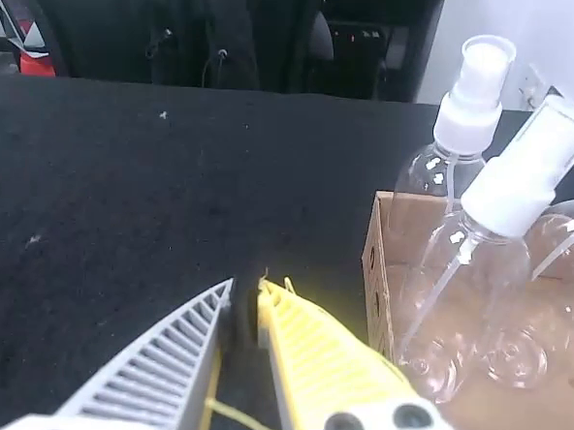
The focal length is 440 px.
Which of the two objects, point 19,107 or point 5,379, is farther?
point 19,107

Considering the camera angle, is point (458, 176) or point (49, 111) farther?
point (49, 111)

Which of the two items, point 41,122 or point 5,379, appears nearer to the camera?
point 5,379

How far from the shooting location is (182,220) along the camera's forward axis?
33.4 centimetres

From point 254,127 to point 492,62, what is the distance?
0.319 m

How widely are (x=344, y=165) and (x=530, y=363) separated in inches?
8.48

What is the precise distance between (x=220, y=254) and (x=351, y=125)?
220 millimetres

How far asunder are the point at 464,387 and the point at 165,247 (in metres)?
0.209

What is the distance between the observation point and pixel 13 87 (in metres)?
0.499

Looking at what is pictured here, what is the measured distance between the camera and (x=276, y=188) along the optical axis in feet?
1.201

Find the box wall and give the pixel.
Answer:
[379,270]

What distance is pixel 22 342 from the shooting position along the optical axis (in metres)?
0.254

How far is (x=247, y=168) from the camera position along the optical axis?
1.269ft

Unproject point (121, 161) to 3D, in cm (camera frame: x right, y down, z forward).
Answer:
(-14.7, -4.8, 39.2)

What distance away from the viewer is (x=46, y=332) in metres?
0.259

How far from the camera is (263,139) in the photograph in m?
0.425

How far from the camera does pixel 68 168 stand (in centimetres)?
38.1

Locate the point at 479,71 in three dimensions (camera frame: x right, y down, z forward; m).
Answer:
(0.064, -0.048, 0.145)
